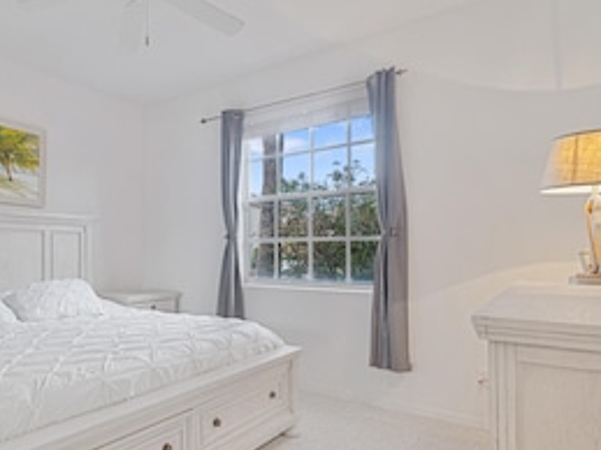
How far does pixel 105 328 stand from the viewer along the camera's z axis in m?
2.68

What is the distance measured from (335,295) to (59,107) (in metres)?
2.81

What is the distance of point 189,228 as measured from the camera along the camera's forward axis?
448 cm

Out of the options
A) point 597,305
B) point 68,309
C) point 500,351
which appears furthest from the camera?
point 68,309

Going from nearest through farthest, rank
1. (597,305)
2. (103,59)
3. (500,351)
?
(500,351), (597,305), (103,59)

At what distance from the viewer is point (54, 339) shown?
7.54 ft

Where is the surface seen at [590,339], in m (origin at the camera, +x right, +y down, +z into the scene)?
(0.57, 0.25, 1.20)

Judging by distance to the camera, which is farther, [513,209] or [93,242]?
[93,242]

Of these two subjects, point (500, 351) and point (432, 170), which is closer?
point (500, 351)

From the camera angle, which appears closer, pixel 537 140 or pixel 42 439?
pixel 42 439

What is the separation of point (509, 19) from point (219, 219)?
2451mm

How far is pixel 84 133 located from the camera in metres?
4.14

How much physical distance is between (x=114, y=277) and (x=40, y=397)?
122 inches

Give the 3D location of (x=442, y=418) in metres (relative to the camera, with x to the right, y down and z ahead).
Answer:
(0.83, 1.28, 3.44)

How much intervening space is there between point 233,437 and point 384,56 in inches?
109

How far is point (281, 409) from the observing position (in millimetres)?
2879

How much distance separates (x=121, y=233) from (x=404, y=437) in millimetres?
3008

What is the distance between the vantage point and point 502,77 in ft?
11.3

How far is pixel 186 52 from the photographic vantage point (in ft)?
12.2

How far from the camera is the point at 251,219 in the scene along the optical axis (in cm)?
439

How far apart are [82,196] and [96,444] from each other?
3.02m

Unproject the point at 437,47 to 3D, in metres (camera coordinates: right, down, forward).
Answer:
(0.79, -1.15, 3.61)

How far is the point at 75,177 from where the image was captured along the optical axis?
4037 mm
